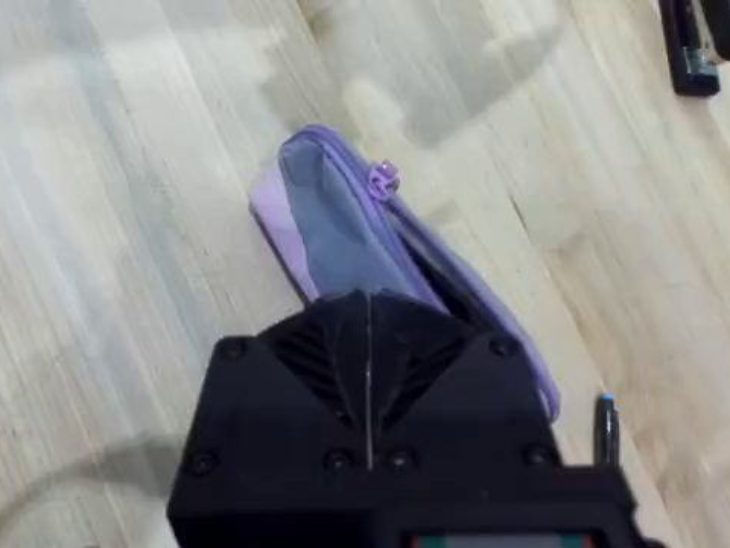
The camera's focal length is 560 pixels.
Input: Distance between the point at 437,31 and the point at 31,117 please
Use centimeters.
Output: 29.0 centimeters.
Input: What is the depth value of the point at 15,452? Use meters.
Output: 0.298 meters.
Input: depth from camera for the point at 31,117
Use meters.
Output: 0.334 meters.
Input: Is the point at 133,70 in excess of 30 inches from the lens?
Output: No.
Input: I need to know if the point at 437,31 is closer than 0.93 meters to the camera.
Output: Yes.
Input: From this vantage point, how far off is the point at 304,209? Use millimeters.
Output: 321 millimeters.
